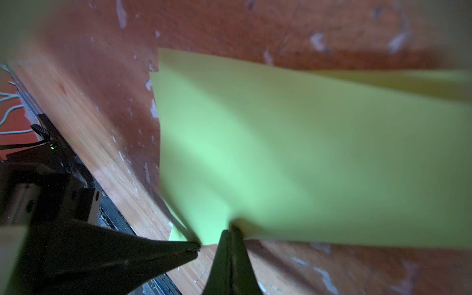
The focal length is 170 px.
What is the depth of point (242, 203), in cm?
8.3
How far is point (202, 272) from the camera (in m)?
0.14
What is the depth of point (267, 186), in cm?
7.1
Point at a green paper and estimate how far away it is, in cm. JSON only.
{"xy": [381, 143], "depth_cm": 4.7}
